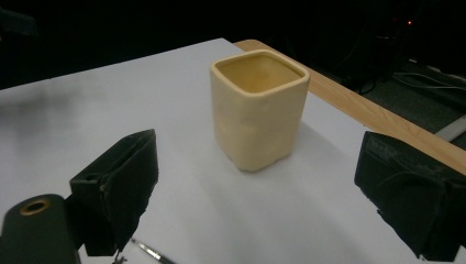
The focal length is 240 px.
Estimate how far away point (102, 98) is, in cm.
39.8
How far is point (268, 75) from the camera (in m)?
0.289
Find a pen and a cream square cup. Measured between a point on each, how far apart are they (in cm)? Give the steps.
Pen: pixel (147, 249), depth ≈ 21.8 cm
Cream square cup: pixel (259, 80), depth ≈ 29.7 cm
Difference across the image ≈ 20.4 cm
Depth difference = 29.7 - 21.8 = 7.9 cm
Straight-line distance = √(difference across the image² + depth difference²) = √(20.4² + 7.9²) = 21.9 cm
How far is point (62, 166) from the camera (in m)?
0.289
